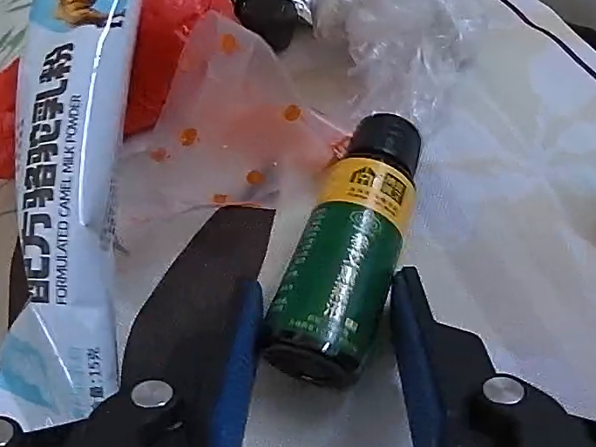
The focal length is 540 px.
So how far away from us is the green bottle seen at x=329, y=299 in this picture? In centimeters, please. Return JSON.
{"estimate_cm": 10.5}
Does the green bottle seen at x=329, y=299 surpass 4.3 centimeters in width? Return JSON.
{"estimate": false}
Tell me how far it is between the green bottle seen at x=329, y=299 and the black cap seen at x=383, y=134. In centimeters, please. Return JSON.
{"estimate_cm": 4.9}
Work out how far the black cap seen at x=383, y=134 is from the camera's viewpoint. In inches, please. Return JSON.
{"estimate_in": 5.4}
